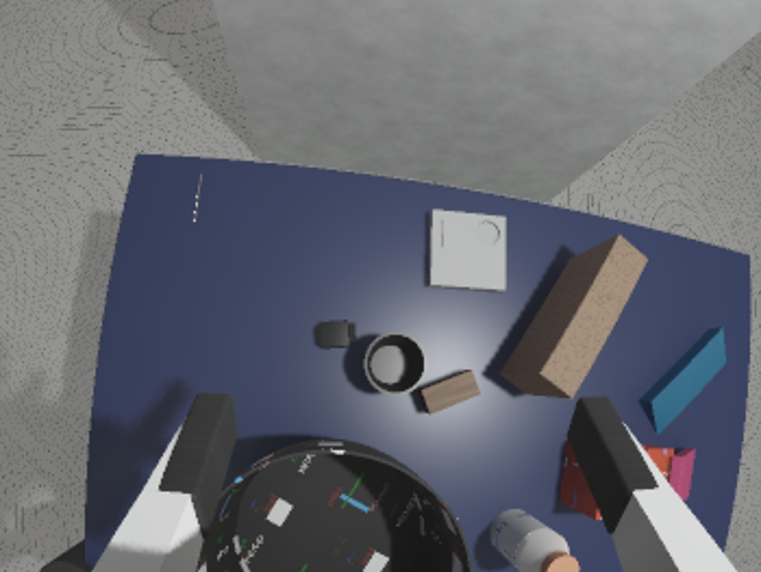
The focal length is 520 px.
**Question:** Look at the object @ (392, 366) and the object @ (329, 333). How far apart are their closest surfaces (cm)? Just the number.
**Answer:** 1.7

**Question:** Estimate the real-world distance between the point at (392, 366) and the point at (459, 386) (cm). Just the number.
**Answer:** 6.8

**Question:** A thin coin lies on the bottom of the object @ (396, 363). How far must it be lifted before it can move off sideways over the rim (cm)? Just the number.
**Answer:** 4.6

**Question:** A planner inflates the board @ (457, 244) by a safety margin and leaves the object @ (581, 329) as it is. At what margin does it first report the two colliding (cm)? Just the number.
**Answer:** 4.5

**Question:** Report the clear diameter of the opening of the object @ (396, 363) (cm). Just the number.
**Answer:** 5.0

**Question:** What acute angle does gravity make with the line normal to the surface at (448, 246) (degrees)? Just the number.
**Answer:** 2

